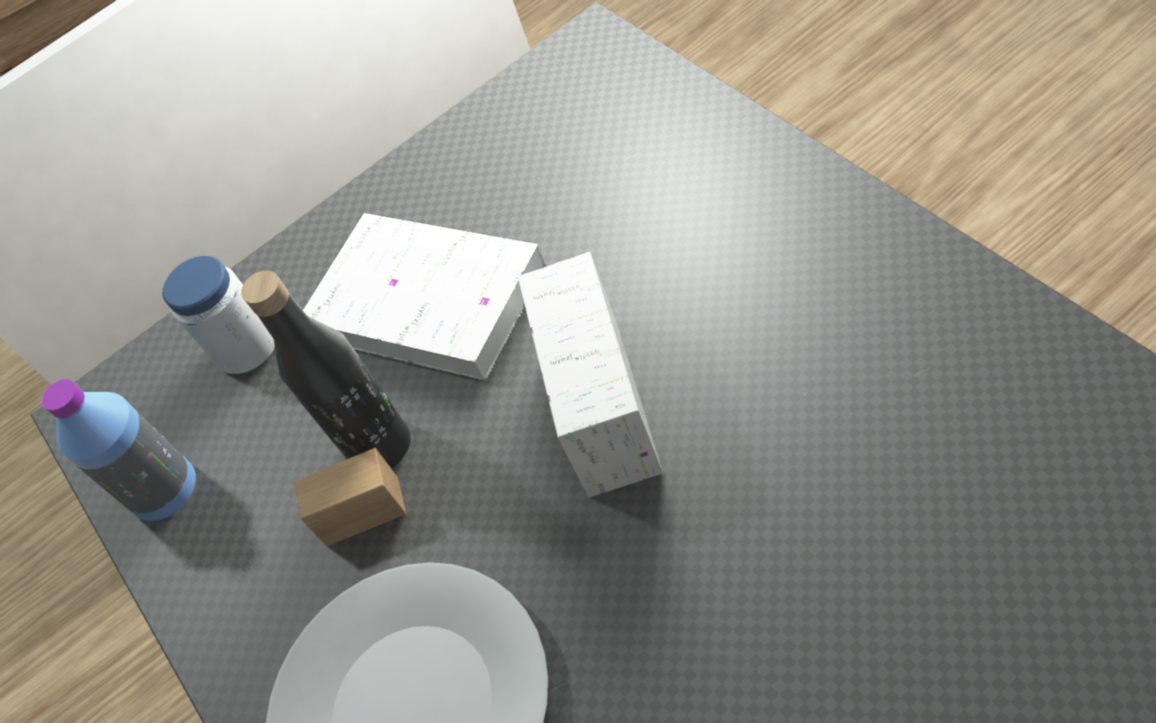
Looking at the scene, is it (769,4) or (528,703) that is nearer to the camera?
(528,703)

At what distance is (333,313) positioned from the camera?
1119mm

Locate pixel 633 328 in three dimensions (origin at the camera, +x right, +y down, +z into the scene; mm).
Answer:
(50, -29, 1059)

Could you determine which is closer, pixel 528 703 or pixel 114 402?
pixel 528 703

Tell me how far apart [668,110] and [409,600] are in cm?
56.3

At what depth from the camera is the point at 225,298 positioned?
107.7 centimetres

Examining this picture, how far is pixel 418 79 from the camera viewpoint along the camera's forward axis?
1.558 m

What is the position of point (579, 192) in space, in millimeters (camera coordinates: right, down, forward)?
(1, -166, 1171)

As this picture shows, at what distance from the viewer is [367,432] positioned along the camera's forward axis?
0.992 m

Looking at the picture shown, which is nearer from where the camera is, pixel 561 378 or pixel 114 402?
pixel 561 378

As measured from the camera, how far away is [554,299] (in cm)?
97.2

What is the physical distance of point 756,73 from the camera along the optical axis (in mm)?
2161

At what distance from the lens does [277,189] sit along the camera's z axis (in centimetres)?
152.0

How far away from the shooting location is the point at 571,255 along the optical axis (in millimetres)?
1127

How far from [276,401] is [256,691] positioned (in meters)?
0.283

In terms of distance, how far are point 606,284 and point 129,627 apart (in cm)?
112.3

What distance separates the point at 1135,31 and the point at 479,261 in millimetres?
1431
